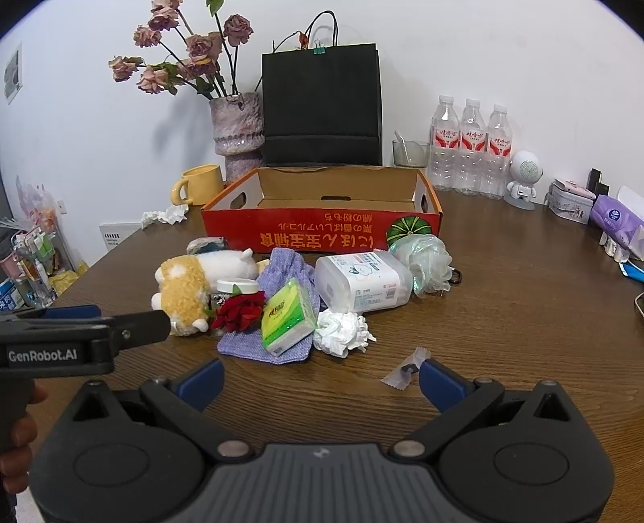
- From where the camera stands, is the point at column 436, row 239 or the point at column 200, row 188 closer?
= point at column 436, row 239
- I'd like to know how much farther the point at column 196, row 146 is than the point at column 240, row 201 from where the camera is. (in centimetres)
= 26.6
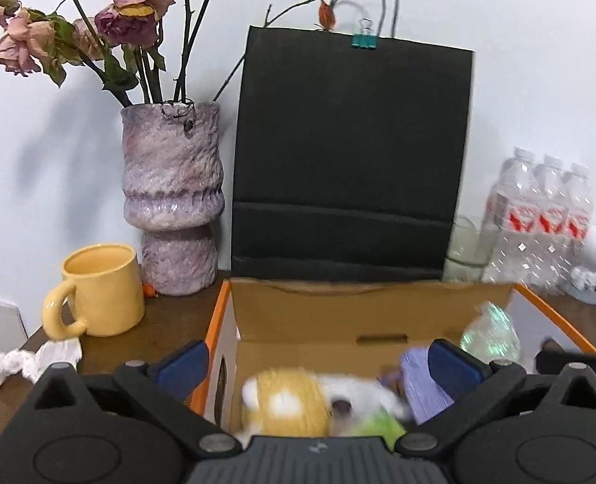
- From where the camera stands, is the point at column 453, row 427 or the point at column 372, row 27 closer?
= point at column 453, row 427
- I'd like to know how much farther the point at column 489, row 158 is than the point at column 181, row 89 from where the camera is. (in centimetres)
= 12.2
